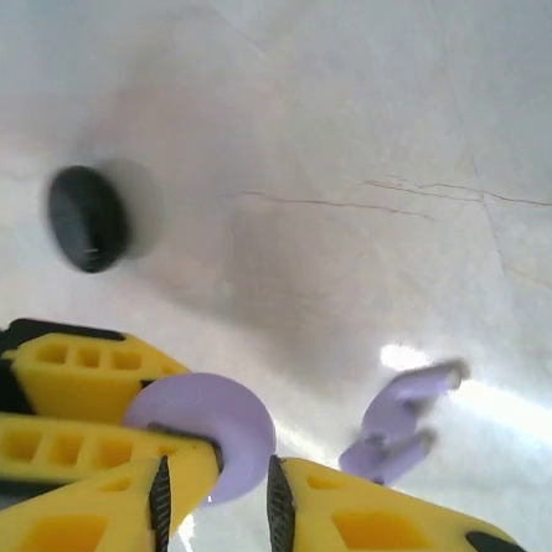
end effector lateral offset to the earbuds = Right by 5.1 centimeters.
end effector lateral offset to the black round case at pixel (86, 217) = Left by 5.5 centimeters.
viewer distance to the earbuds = 13.8 centimeters.
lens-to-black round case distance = 20.7 centimeters.
